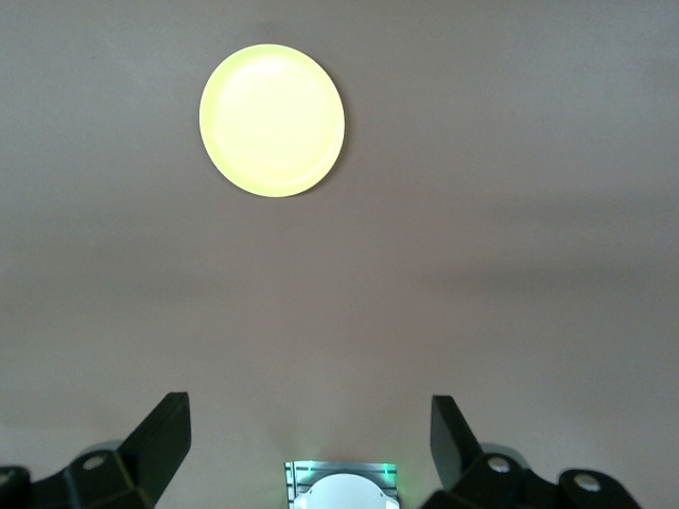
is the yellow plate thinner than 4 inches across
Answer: no
